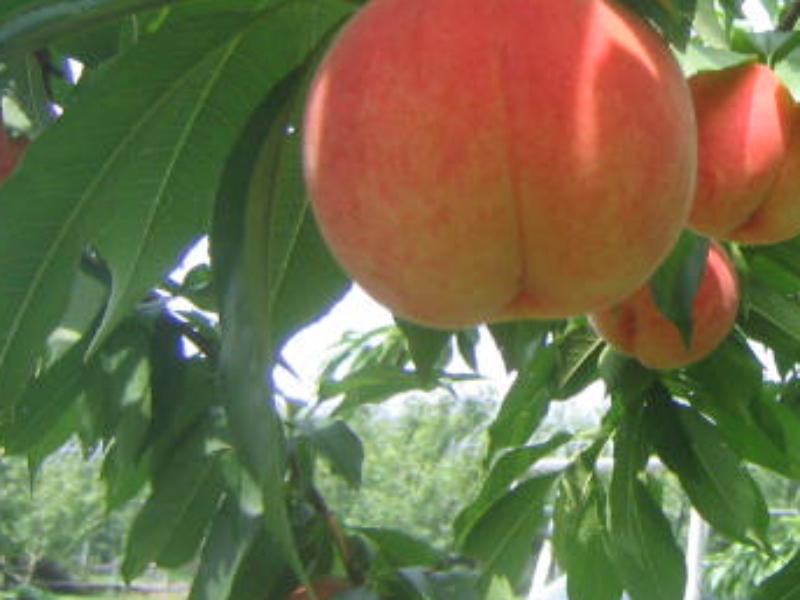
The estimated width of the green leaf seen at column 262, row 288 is 30 mm.
